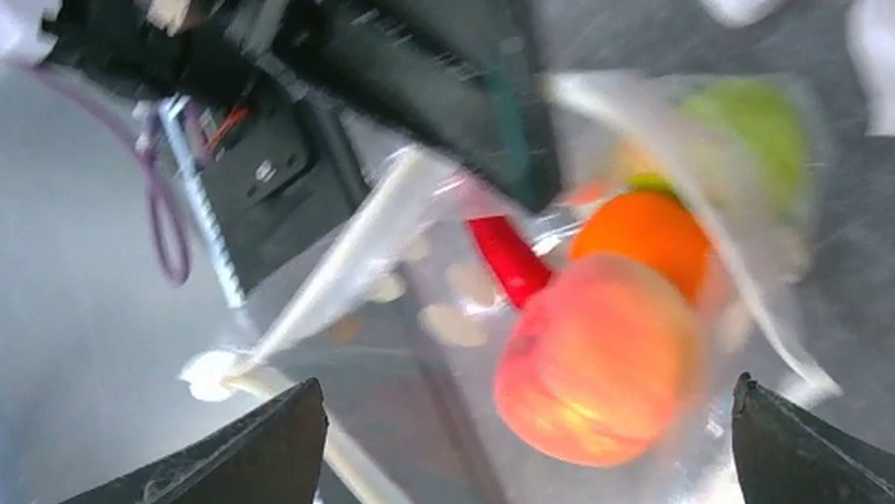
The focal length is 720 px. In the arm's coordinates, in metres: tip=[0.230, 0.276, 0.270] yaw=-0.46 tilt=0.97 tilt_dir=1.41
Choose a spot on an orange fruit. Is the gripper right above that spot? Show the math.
Orange fruit: at (646, 228)
Going straight down, the gripper lands at: (657, 373)
Gap right in the picture ≈ -0.015 m
Gap up in the picture ≈ 0.059 m
Picture right, in the arm's axes = (cos(yaw), sin(yaw)) = (cos(-0.46), sin(-0.46)) = (0.896, -0.444)
Picture up, in the arm's axes = (-sin(yaw), cos(yaw)) = (0.444, 0.896)
Move = gap right × picture right + gap up × picture up = -0.015 × (0.896, -0.444) + 0.059 × (0.444, 0.896) = (0.013, 0.060) m
Target = tip + move = (0.230, 0.276) + (0.013, 0.060) = (0.243, 0.336) m
Distance to move = √(0.013² + 0.060²) = 0.061 m
Lined up (within 0.02 m)? 0.061 ≥ 0.02, so no
